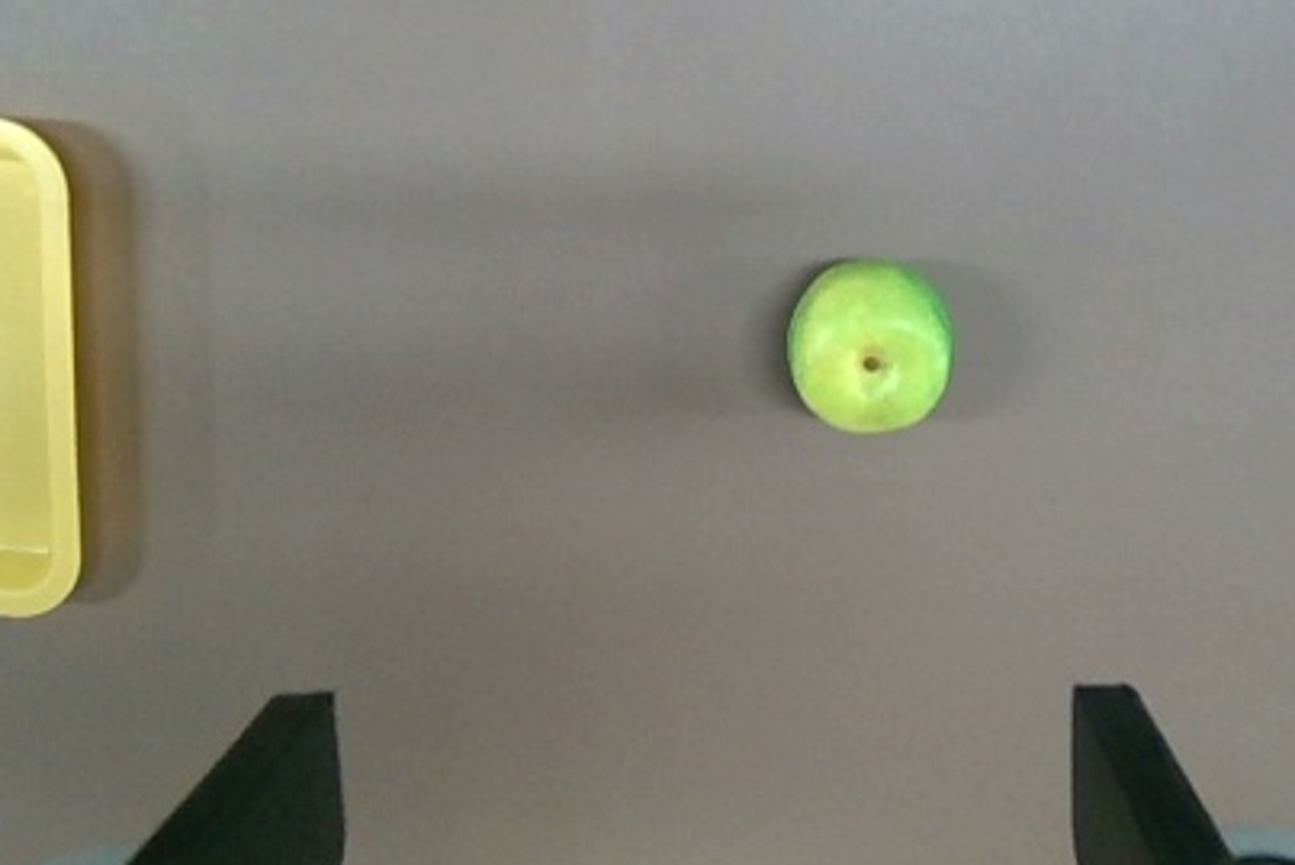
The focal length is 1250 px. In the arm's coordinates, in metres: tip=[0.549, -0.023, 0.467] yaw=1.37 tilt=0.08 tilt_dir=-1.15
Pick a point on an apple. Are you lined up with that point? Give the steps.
Apple: at (869, 332)
Spot straight below the gripper: (819, 224)
Error right in the image ≈ 0.024 m
Error up in the image ≈ -0.041 m
Image right, in the arm's axes = (cos(yaw), sin(yaw)) = (cos(1.37), sin(1.37)) = (0.199, 0.980)
Image up, in the arm's axes = (-sin(yaw), cos(yaw)) = (-0.980, 0.199)
Move = error right · image right + error up · image up = 0.024 · (0.199, 0.980) + (-0.041) · (-0.980, 0.199) = (0.045, 0.015) m
Goal = tip + move = (0.549, -0.023) + (0.045, 0.015) = (0.594, -0.008) m
Length of the move = √(0.045² + 0.015²) = 0.047 m
Lined up (within 0.02 m)? 0.047 ≥ 0.02, so no
